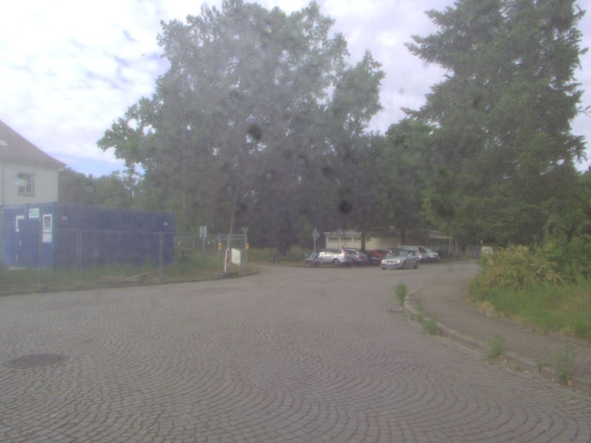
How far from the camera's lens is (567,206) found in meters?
14.8

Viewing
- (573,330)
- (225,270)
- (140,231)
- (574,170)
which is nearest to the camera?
(573,330)

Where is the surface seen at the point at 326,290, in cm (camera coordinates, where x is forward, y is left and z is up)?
(1732, -118, -248)

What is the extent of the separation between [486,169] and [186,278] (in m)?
13.2

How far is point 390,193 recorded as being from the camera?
5380 centimetres

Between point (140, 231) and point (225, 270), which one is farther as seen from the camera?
point (225, 270)

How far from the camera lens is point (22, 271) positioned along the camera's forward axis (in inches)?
697

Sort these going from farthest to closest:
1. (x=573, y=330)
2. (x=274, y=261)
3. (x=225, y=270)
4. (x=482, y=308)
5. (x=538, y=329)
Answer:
1. (x=274, y=261)
2. (x=225, y=270)
3. (x=482, y=308)
4. (x=538, y=329)
5. (x=573, y=330)

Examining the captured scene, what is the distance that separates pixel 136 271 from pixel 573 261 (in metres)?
16.8

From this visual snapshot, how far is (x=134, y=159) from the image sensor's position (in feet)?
215

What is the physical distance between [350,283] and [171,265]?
9.08 m

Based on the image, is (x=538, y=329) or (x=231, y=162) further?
(x=231, y=162)

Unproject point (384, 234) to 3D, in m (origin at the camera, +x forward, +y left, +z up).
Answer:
(68.43, -13.26, -1.85)

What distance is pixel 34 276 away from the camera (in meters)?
17.7

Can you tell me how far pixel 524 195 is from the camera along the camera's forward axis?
1732 centimetres

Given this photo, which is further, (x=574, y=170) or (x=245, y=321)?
(x=574, y=170)

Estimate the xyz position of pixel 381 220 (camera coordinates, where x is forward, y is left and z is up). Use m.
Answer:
(62.14, -11.60, 0.09)

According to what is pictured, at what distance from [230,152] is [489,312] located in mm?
27637

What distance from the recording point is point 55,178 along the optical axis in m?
50.0

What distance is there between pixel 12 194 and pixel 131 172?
87.8 feet

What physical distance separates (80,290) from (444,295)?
1215 centimetres

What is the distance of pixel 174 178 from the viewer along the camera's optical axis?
45.6 meters

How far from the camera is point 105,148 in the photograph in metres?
71.6
